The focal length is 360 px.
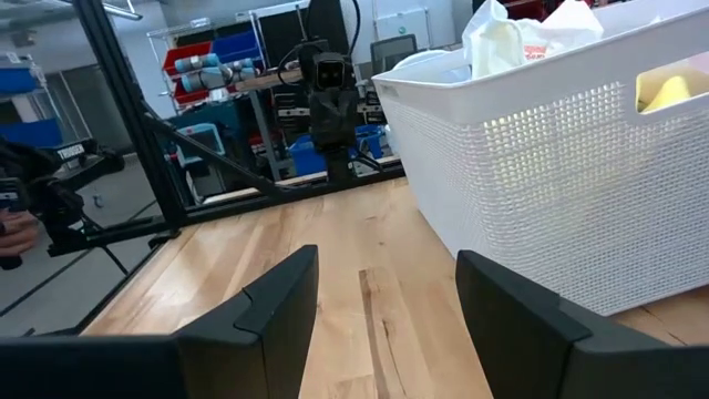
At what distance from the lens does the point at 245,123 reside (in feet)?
9.17

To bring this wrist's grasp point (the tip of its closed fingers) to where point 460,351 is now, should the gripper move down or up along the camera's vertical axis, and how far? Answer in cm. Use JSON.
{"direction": "down", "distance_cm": 10.8}

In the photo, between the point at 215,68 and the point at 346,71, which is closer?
the point at 346,71

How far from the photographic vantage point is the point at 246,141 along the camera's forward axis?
2773mm

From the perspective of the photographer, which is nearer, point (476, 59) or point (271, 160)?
point (476, 59)

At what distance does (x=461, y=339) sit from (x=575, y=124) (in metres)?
0.20

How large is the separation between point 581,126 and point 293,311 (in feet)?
0.73

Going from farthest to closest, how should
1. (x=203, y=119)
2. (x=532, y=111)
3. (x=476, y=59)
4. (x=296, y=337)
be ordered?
(x=203, y=119) > (x=476, y=59) > (x=532, y=111) > (x=296, y=337)

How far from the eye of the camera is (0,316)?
2209 millimetres

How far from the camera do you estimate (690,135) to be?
0.759 ft

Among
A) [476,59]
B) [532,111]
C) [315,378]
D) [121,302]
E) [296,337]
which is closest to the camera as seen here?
[296,337]

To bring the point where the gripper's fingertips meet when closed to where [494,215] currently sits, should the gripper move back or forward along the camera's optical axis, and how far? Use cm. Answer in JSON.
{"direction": "forward", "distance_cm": 13.6}

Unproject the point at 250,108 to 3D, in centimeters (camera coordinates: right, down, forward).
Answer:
(-81.6, -73.8, 281.6)

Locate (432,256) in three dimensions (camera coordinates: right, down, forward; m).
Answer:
(0.097, 0.068, 0.444)

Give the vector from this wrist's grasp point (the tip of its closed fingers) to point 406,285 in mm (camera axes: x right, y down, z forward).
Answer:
(48, 76, 295)

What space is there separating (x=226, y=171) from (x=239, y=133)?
2.11m

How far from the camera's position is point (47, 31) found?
13.136 feet

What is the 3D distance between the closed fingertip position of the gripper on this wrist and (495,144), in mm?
146

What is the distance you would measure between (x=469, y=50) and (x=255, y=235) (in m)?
0.45

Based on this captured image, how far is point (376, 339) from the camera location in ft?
1.10

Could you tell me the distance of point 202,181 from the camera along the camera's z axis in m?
2.81

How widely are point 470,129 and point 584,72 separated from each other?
71 mm

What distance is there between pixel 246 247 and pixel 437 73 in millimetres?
410

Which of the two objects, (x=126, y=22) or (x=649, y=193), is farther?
(x=126, y=22)

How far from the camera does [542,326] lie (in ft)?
0.21

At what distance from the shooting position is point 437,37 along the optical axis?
4345mm

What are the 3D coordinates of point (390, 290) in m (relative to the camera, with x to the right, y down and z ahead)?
(0.040, 0.100, 0.400)
